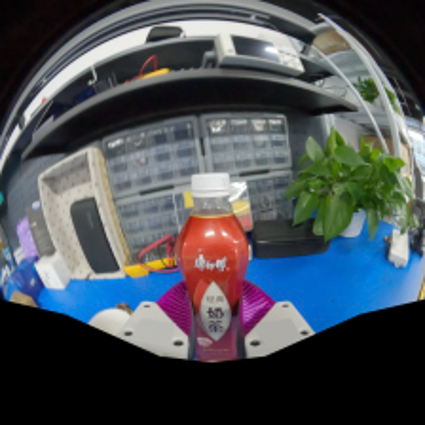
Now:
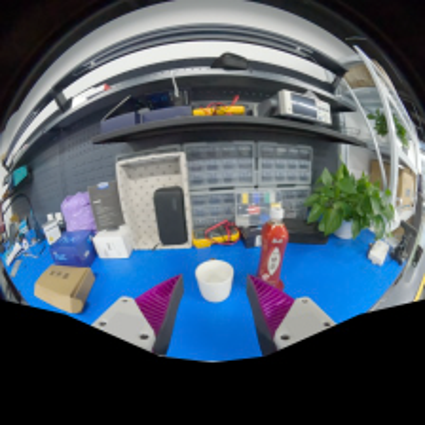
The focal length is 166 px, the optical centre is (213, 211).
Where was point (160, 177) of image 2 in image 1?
[80, 187]
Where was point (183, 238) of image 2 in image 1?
[112, 264]
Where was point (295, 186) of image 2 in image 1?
[268, 173]
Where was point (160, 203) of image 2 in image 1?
[77, 221]
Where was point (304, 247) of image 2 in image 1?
[292, 263]
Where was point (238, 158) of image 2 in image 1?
[173, 143]
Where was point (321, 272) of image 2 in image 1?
[324, 306]
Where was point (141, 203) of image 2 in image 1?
[69, 223]
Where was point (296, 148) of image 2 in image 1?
[262, 118]
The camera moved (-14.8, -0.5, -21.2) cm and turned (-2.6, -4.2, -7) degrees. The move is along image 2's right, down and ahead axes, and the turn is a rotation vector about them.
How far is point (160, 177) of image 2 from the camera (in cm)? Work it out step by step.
In image 1: (80, 187)
Lens distortion: too large to triangulate
Estimated depth ≈ 59.7 cm
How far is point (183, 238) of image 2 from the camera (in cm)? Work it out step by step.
In image 1: (112, 264)
Lens distortion: too large to triangulate
Estimated depth ≈ 61.1 cm
